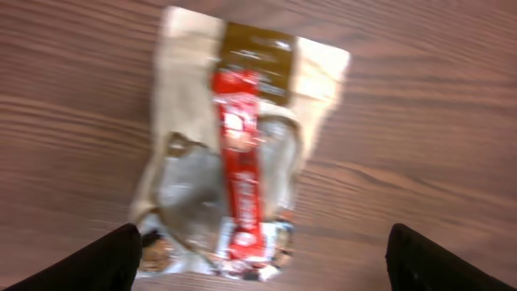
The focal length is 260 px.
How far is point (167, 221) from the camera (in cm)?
22.2
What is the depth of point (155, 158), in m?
0.220
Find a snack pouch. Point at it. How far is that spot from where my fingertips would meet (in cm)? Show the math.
Where the fingertips would meet: pixel (257, 239), depth ~ 9.5 cm
Snack pouch: pixel (248, 86), depth ~ 20.1 cm
Forward = object depth - fingertip depth = 20.1 - 9.5 = 10.6 cm
Right of the fingertips ~ -0.8 cm
Down from the fingertips ~ -8.0 cm
Straight-line distance = sqrt(forward**2 + right**2 + down**2) = sqrt(10.6**2 + (-0.8)**2 + (-8.0)**2) = 13.3 cm
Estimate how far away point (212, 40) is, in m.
0.210
